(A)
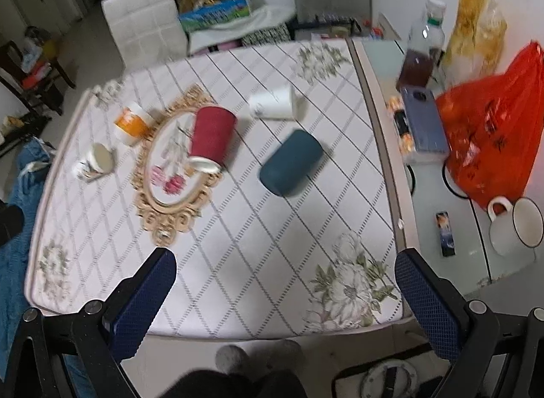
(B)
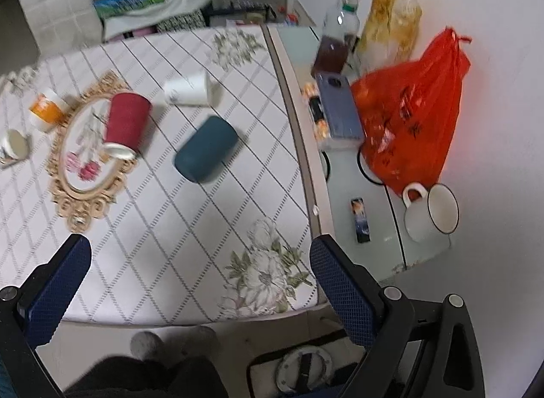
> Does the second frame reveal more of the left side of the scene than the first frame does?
no
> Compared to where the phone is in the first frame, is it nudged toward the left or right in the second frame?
left
